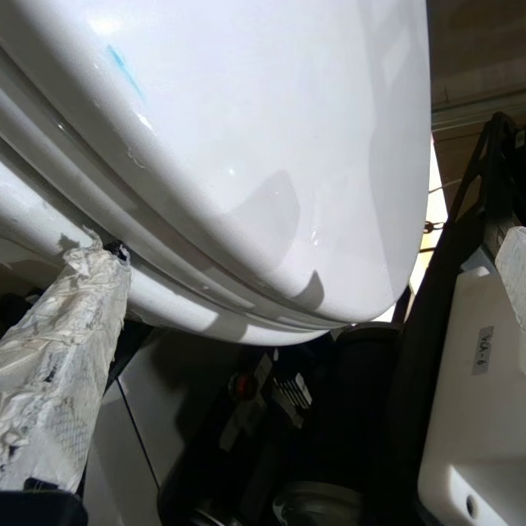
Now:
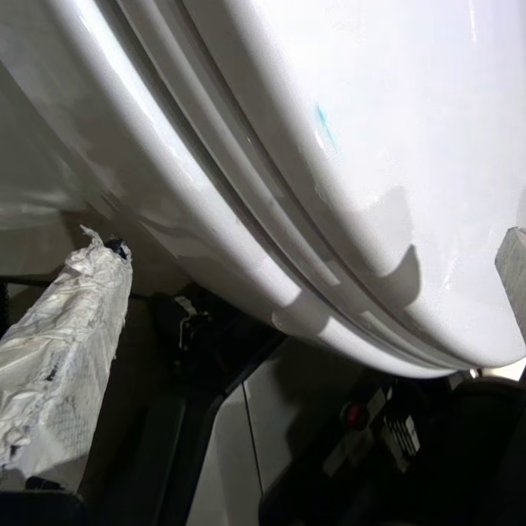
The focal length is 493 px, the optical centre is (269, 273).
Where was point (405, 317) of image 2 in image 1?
[267, 290]
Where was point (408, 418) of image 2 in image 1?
[297, 375]
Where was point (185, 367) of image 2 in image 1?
hidden
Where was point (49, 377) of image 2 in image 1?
on the gripper
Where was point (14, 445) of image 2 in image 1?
on the gripper
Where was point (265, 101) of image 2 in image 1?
[32, 41]
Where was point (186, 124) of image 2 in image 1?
out of view
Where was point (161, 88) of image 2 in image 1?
out of view
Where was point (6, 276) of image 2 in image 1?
out of view
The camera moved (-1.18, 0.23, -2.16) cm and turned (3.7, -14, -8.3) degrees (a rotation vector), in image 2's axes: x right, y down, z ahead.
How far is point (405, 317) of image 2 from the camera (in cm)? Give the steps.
Match in image 1: (267, 290)
Lens distortion: small
With the camera's turn undone = (267, 290) rotated by (-3.7, 14, 8.3) degrees = (385, 331)
Disparity in x = 385 - 405 = -20 px
Pixels from centre = 385 - 269 = 116 px
Depth = (focal length * move right - pixels from centre * move ahead) / disparity = (493 * (-1.18) - 116 * (-2.16)) / (-20) = (-581.74 - (-250.56)) / (-20) = -331.18 / (-20) = 16.6 cm
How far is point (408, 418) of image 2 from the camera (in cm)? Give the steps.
Match in image 1: (297, 375)
Lens distortion: small
With the camera's turn undone = (297, 375) rotated by (-3.7, 14, 8.3) degrees = (404, 426)
Disparity in y = 426 - 418 = 8 px, too small to triangulate
Depth ≈ 64.8 cm
